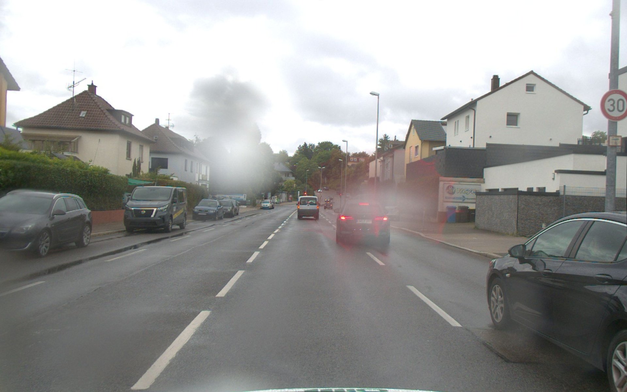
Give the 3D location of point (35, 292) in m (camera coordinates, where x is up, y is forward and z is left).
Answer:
(-1.53, 8.48, 4.56)

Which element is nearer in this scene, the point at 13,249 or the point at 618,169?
the point at 13,249

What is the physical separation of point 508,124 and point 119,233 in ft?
106

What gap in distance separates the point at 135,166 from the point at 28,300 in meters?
37.9

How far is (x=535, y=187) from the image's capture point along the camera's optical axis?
27.8 metres

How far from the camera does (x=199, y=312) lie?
23.2ft

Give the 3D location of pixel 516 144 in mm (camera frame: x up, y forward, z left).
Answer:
(3821, 43425, -16259)

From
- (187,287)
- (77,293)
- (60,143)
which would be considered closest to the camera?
(77,293)

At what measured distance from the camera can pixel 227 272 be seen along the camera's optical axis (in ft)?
36.1

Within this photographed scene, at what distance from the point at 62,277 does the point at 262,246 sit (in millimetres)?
7537

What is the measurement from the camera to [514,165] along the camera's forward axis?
101 feet

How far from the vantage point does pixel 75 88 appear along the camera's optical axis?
45988 mm

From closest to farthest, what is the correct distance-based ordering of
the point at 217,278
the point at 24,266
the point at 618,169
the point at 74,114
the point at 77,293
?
the point at 77,293, the point at 217,278, the point at 24,266, the point at 618,169, the point at 74,114

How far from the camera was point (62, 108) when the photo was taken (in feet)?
151

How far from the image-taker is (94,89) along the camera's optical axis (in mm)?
48470

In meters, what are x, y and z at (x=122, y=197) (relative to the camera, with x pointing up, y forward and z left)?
(-0.26, 28.74, 10.71)

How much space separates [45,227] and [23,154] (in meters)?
8.90

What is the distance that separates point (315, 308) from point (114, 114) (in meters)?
45.1

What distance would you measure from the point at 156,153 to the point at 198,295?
61.1 m

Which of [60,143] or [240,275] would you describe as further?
[60,143]

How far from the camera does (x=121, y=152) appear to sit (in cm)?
4525

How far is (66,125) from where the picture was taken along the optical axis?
44.5 metres

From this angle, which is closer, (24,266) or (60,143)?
(24,266)
